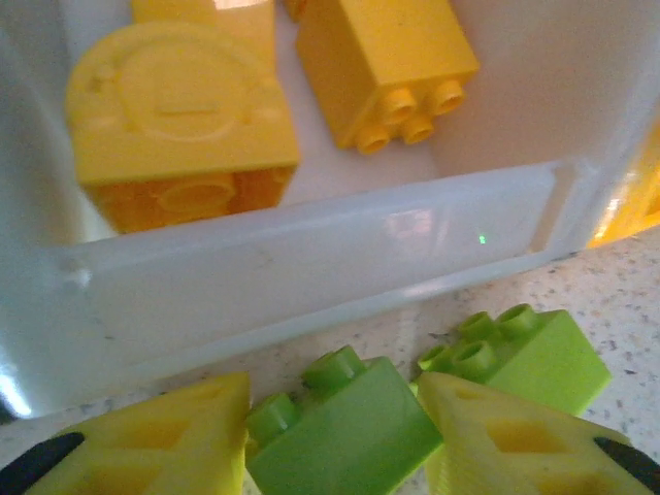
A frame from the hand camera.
The speckled desk at (619, 278) is farther from the camera than pixel (238, 207) by 2.6 inches.
Comparing pixel (494, 380) and pixel (620, 268), the more distant object is pixel (620, 268).
Of the two, pixel (608, 226) and the white bin at (309, 278), the one nearest the camera is the white bin at (309, 278).
The estimated depth of the lime green lego at (351, 433) from the camera is 2.7 inches.
From the lens, pixel (650, 203) is about 3.9 inches away.
Comparing pixel (415, 174) and pixel (119, 376), the smaller distance from the camera belongs to pixel (119, 376).
